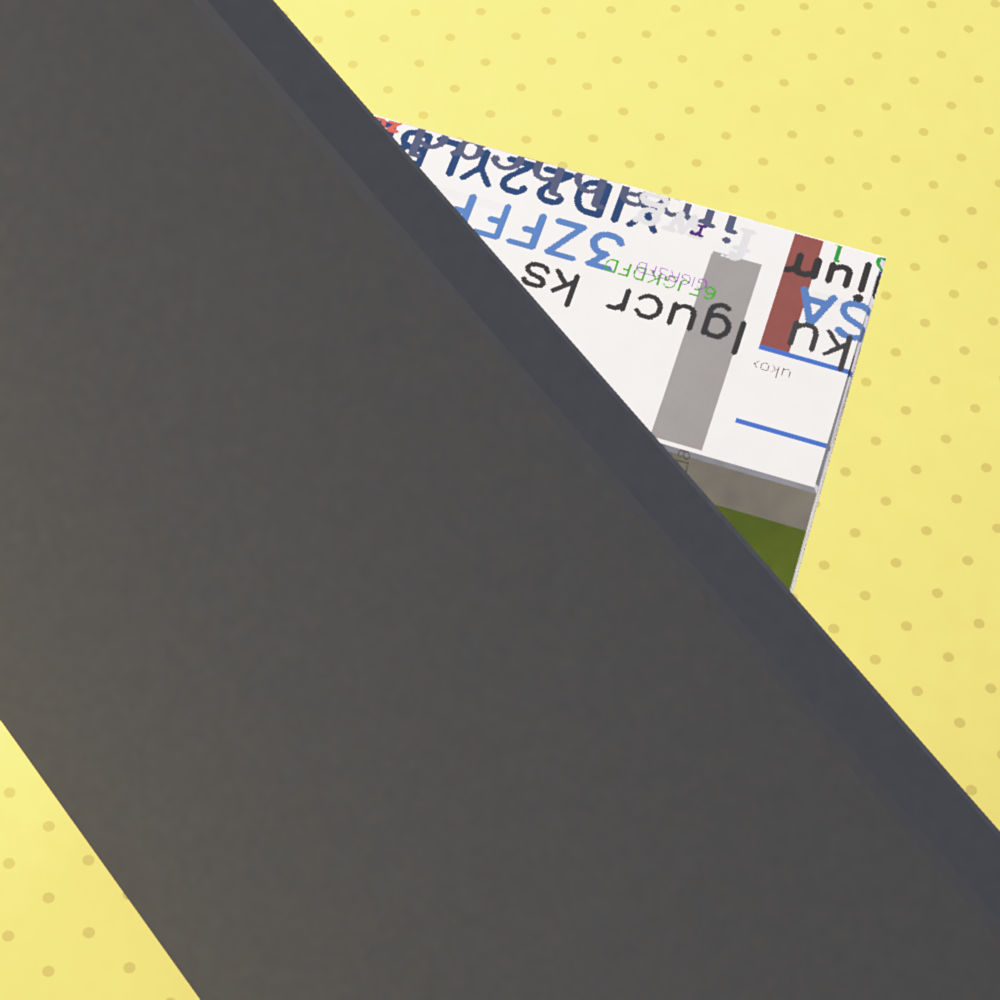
Checking: how far is pixel (978,643) from pixel (166,384) in centimetres? Round it. Number only. Answer: 42
How far does pixel (56,166) sit from pixel (390,621) in centimetres? Round it. Number only. Answer: 8
Say the depth of pixel (390,621). Measure in centimetres. Round it. Number only. Answer: 41
